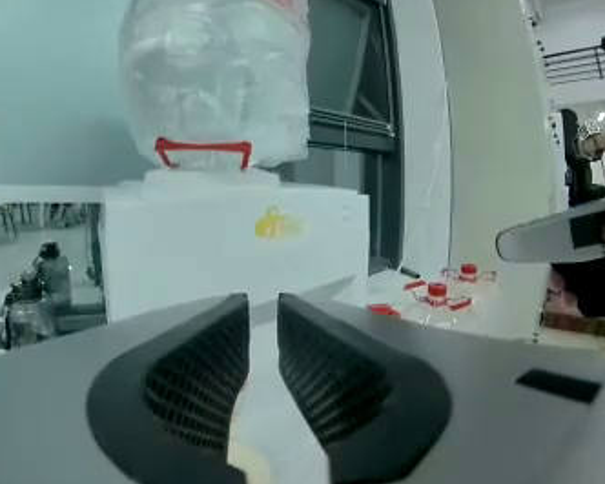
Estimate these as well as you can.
Which would the camera see as farther away: point 512,166 or point 272,84?
Options: point 272,84 | point 512,166
point 512,166
I need to know which is nearer the camera, point 212,210 or point 465,40.
Options: point 212,210 | point 465,40
point 212,210
When you look at this photo, can you tell me which of the two, point 33,297 or point 430,206, is positioned farther away from the camera that took it?
Options: point 33,297 | point 430,206
point 430,206
What is the distance between the camera and point 234,319?
Options: 186 millimetres | 324 millimetres | 563 millimetres | 107 millimetres
107 millimetres
How much distance lies between point 33,297 and point 234,319, point to point?
Options: 1407 millimetres | 672 millimetres | 2943 millimetres
672 millimetres
